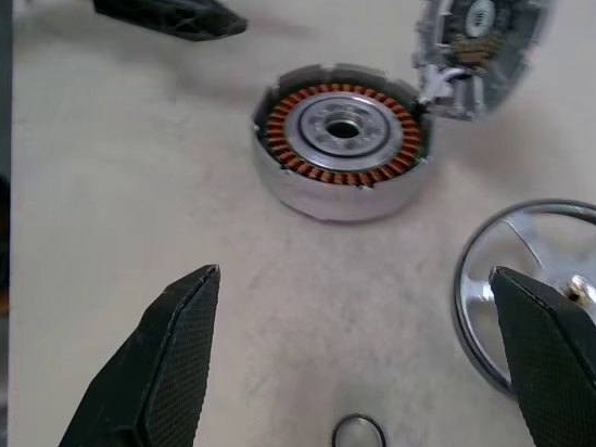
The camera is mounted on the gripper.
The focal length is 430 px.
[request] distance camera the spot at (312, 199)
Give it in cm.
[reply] 20.1 centimetres
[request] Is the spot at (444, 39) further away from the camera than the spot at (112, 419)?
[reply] yes
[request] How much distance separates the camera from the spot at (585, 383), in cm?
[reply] 6.6 centimetres
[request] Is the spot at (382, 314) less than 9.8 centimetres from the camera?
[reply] no
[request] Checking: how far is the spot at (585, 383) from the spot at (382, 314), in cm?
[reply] 11.6 centimetres
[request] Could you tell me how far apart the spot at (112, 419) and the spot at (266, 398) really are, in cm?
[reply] 10.3 centimetres
